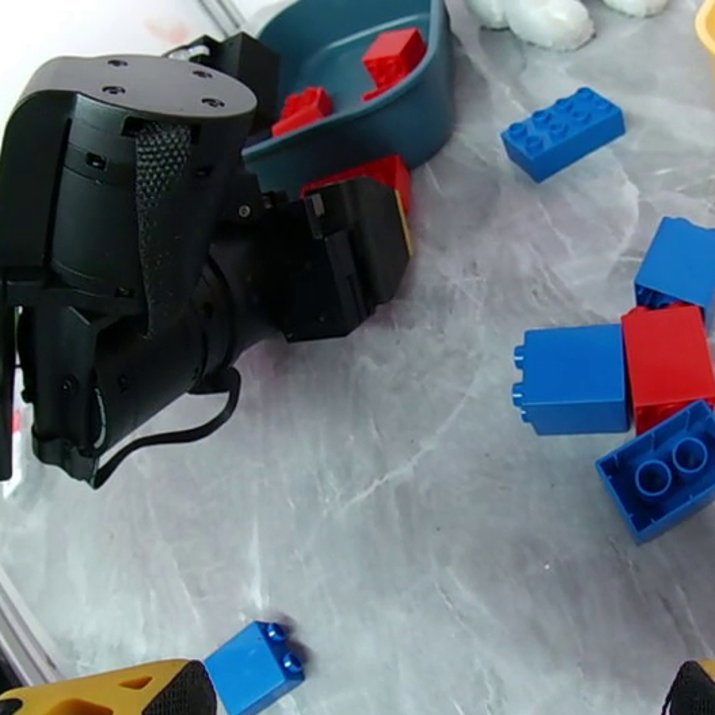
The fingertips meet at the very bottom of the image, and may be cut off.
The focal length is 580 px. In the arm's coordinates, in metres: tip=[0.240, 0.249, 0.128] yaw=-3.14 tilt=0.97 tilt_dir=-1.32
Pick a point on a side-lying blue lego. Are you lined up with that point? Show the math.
Side-lying blue lego: pixel (571, 379)
Spot straight below the gripper: (555, 681)
Error right in the image ≈ 0.018 m
Error up in the image ≈ 0.106 m
Image right, in the arm's axes = (cos(yaw), sin(yaw)) = (cos(-3.14), sin(-3.14)) = (-1.000, -0.002)
Image up, in the arm's axes = (-sin(yaw), cos(yaw)) = (0.002, -1.000)
Move = error right · image right + error up · image up = 0.018 · (-1.000, -0.002) + 0.106 · (0.002, -1.000) = (-0.018, -0.106) m
New position = tip + move = (0.240, 0.249) + (-0.018, -0.106) = (0.222, 0.143) m
Distance to move = √((-0.018)² + (-0.106)²) = 0.108 m
Lined up (within 0.02 m)? 0.108 ≥ 0.02, so no
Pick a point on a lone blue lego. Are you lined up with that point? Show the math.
Lone blue lego: pixel (258, 668)
Spot straight below the gripper: (555, 681)
Error right in the image ≈ -0.123 m
Error up in the image ≈ 0.004 m
Image right, in the arm's axes = (cos(yaw), sin(yaw)) = (cos(-3.14), sin(-3.14)) = (-1.000, -0.002)
Image up, in the arm's axes = (-sin(yaw), cos(yaw)) = (0.002, -1.000)
Move = error right · image right + error up · image up = -0.123 · (-1.000, -0.002) + 0.004 · (0.002, -1.000) = (0.123, -0.004) m
New position = tip + move = (0.240, 0.249) + (0.123, -0.004) = (0.363, 0.245) m
Distance to move = √(0.123² + (-0.004)²) = 0.123 m
Lined up (within 0.02 m)? 0.123 ≥ 0.02, so no
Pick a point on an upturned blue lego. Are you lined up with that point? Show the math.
Upturned blue lego: pixel (670, 468)
Spot straight below the gripper: (555, 681)
Error right in the image ≈ 0.050 m
Error up in the image ≈ 0.072 m
Image right, in the arm's axes = (cos(yaw), sin(yaw)) = (cos(-3.14), sin(-3.14)) = (-1.000, -0.002)
Image up, in the arm's axes = (-sin(yaw), cos(yaw)) = (0.002, -1.000)
Move = error right · image right + error up · image up = 0.050 · (-1.000, -0.002) + 0.072 · (0.002, -1.000) = (-0.050, -0.072) m
New position = tip + move = (0.240, 0.249) + (-0.050, -0.072) = (0.190, 0.177) m
Distance to move = √((-0.050)² + (-0.072)²) = 0.088 m
Lined up (within 0.02 m)? 0.088 ≥ 0.02, so no
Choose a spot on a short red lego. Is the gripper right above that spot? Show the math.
Short red lego: pixel (668, 356)
Spot straight below the gripper: (555, 681)
Error right in the image ≈ 0.055 m
Error up in the image ≈ 0.109 m
Image right, in the arm's axes = (cos(yaw), sin(yaw)) = (cos(-3.14), sin(-3.14)) = (-1.000, -0.002)
Image up, in the arm's axes = (-sin(yaw), cos(yaw)) = (0.002, -1.000)
Move = error right · image right + error up · image up = 0.055 · (-1.000, -0.002) + 0.109 · (0.002, -1.000) = (-0.055, -0.109) m
New position = tip + move = (0.240, 0.249) + (-0.055, -0.109) = (0.185, 0.140) m
Distance to move = √((-0.055)² + (-0.109)²) = 0.122 m
Lined up (within 0.02 m)? 0.122 ≥ 0.02, so no
